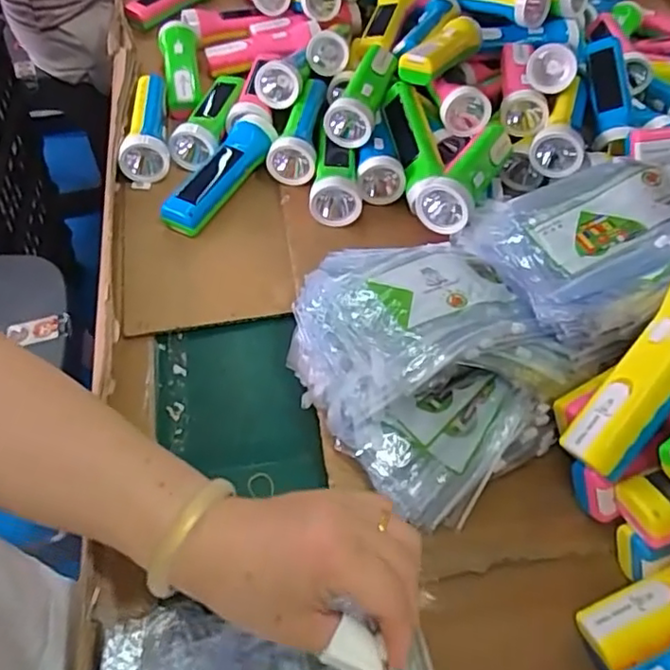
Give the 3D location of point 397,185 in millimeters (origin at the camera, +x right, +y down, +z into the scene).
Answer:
(68, -164, 650)

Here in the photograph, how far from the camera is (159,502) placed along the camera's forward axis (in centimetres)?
35.0

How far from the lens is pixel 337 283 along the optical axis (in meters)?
0.533

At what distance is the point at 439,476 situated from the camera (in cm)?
46.2

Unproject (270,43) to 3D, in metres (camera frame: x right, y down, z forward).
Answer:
(-0.091, -0.411, 0.818)

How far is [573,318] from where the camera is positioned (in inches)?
18.92

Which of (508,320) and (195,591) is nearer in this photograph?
(195,591)

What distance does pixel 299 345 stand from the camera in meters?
0.513

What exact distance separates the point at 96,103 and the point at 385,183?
2.997 feet

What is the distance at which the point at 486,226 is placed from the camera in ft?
1.819

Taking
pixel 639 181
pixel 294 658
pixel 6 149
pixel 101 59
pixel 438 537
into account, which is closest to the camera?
pixel 294 658

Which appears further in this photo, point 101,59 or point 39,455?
point 101,59

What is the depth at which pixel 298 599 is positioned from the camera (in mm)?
322

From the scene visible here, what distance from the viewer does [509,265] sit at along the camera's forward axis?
52.1cm

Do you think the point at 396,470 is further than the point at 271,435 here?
No

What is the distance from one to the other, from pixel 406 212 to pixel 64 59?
0.923 metres

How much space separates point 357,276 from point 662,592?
30.9 cm

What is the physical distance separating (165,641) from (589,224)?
438 millimetres

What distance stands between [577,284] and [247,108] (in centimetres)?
43.2

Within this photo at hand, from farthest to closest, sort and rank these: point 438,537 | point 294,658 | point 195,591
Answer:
point 438,537 > point 294,658 > point 195,591

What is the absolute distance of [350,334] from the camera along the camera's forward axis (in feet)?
1.623

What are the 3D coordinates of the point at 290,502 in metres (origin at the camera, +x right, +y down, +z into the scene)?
(-0.025, 0.093, 0.362)

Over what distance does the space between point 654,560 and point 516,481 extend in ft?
0.322
